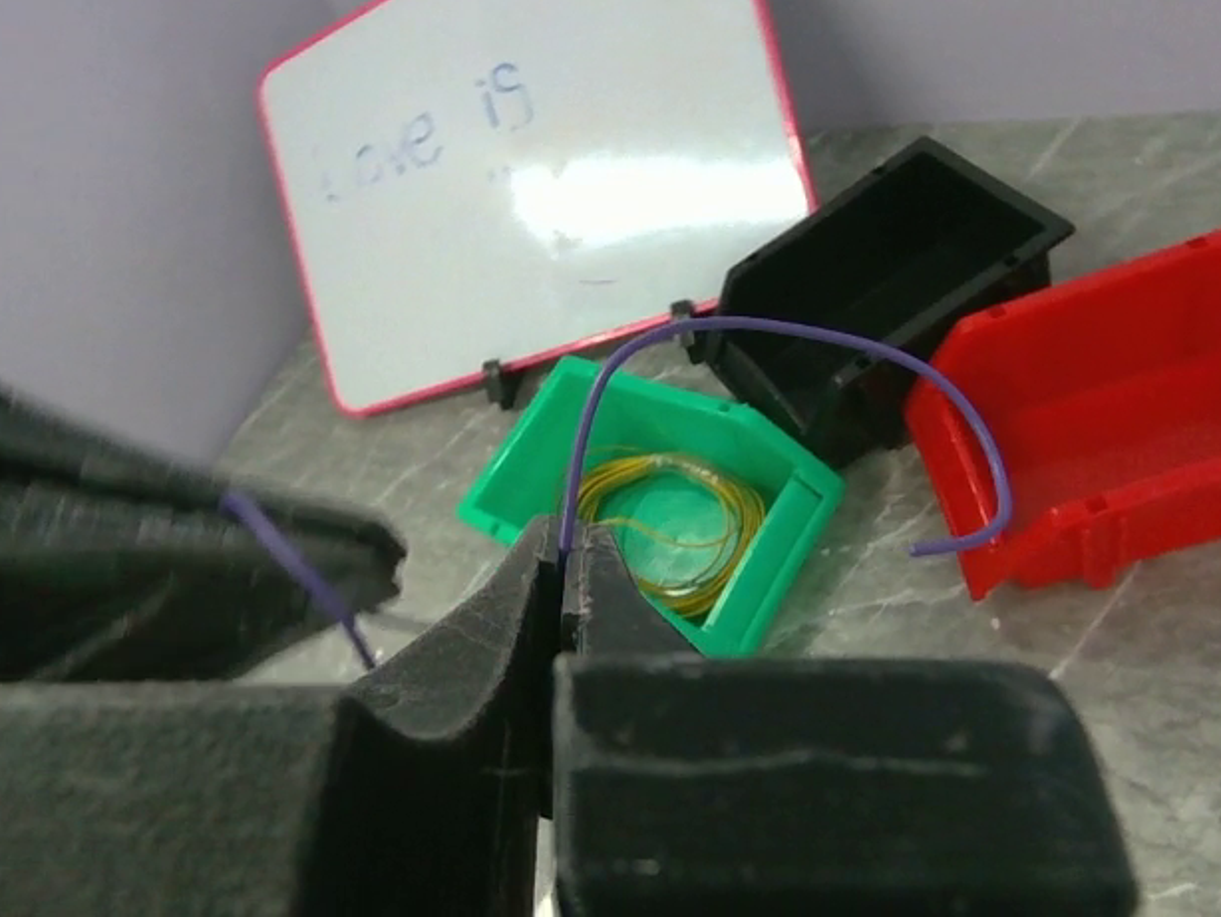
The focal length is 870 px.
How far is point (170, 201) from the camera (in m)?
0.749
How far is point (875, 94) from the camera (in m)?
0.629
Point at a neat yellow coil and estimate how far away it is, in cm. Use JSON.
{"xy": [605, 484], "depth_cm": 54.7}
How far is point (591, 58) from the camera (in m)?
0.579
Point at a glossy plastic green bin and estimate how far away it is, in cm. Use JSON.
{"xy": [657, 418], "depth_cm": 50.8}
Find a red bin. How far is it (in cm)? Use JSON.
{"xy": [1196, 388], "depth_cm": 43.2}
